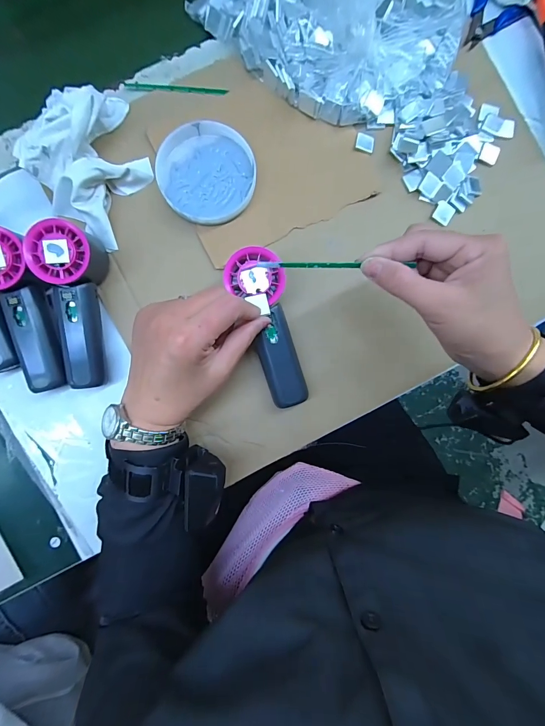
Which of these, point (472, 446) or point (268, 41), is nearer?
point (268, 41)

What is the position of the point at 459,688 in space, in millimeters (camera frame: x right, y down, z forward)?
(86, 150, 153)

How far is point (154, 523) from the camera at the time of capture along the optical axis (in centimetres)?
28.7

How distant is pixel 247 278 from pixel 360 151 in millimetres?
199

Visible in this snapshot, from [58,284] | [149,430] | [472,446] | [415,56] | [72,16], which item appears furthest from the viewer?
[472,446]

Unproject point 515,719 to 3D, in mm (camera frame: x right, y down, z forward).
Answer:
(102, 150, 140)

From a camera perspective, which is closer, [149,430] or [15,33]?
[149,430]

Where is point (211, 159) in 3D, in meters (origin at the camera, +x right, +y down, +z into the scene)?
(-0.065, -0.218, 0.355)

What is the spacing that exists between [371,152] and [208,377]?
304 millimetres

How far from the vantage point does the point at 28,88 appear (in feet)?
1.225

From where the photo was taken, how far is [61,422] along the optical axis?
13.87 inches

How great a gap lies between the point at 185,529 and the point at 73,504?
0.461 feet

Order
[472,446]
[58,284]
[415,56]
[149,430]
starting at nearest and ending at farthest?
[149,430] < [58,284] < [415,56] < [472,446]

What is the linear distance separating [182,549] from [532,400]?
322 millimetres

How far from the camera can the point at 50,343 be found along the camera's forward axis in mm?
326

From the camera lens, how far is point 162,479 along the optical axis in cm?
28.4

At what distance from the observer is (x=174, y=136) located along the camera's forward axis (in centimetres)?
34.5

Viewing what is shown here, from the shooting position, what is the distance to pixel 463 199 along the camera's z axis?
1.186ft

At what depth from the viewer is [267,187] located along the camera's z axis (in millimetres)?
359

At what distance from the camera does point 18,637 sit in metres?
0.477

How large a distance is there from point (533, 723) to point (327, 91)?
485 mm

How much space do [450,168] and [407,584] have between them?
0.391 m

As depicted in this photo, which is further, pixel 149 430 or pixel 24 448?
pixel 24 448
